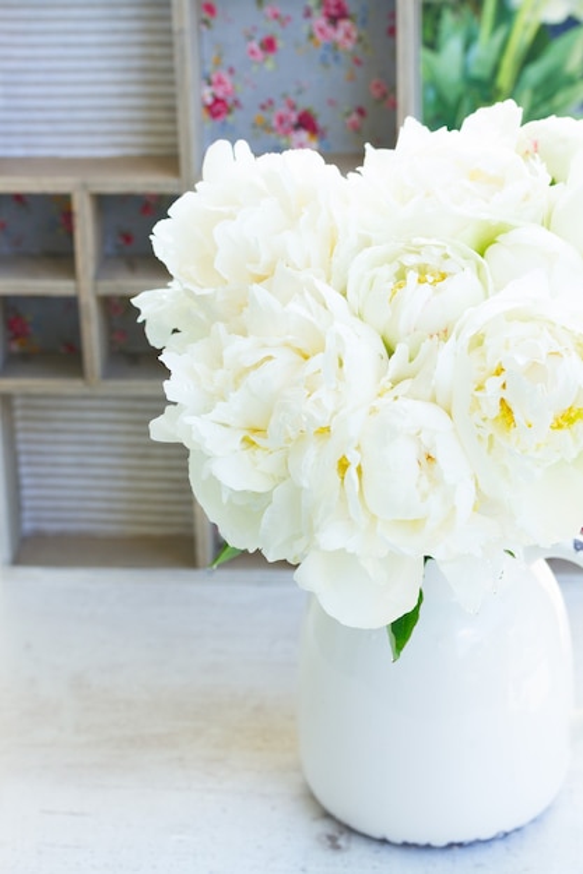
1. Judging by the image, how wide do you think the white ceramic vase at (441, 714) is in centimeters?
17
2. From the image, estimate how long the white peony flower at (266, 404) really is. Report lengths in centimeters.
14
3. I need the width of the shelf compartment at (98, 485). Report lengths in centimeters.
18
4. The shelf compartment at (98, 485) or the white peony flower at (266, 404), which one's closer?
white peony flower
5. What is the depth value of the white ceramic vase at (441, 714) in centimeters?
130
